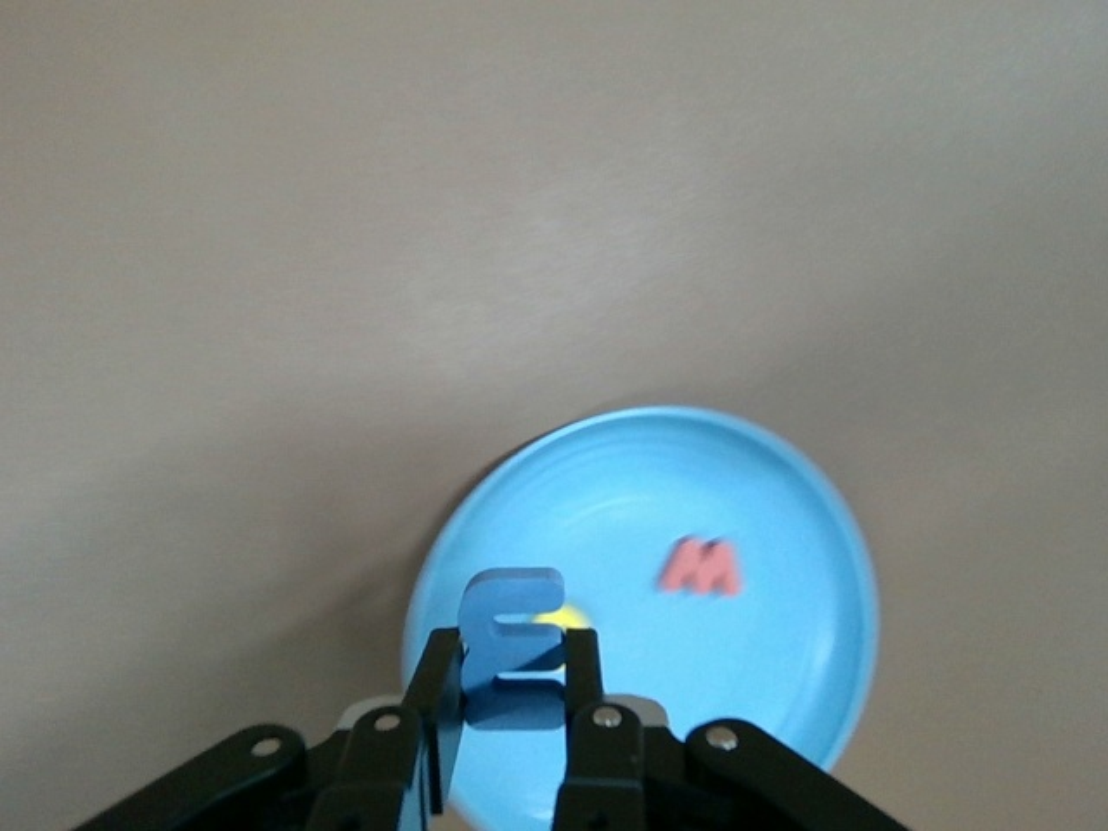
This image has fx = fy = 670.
How wide does the hand have to open to take the red letter located at 702,568? (in cm) A rough figure will do. About 3 centimetres
Estimate how far from the lens the dark blue letter located at 509,667 is. (in cm) A rough figure will do. About 15 centimetres
Checking: how far is the red letter located at 702,568 from my camera right now? (in cm) A rough figure will do. About 29 centimetres
